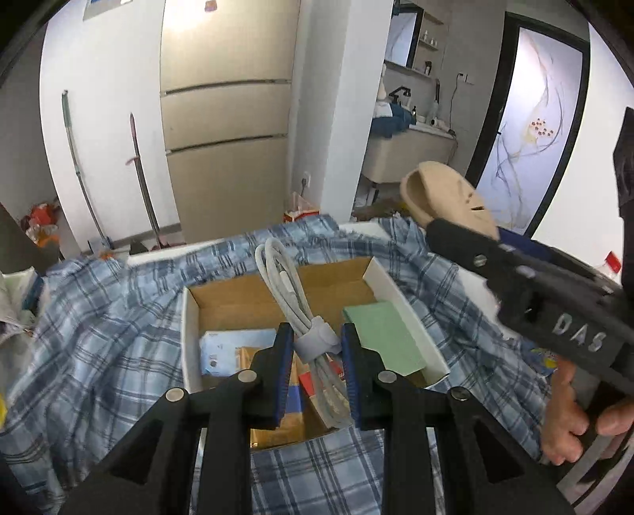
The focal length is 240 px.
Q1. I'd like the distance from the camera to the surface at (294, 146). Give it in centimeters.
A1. 149.5

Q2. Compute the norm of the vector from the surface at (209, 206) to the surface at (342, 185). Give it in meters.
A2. 0.755

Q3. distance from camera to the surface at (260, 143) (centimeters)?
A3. 91.5

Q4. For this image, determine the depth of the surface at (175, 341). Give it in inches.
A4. 9.3

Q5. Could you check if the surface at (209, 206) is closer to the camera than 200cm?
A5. Yes

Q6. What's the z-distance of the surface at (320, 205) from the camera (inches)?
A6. 55.3

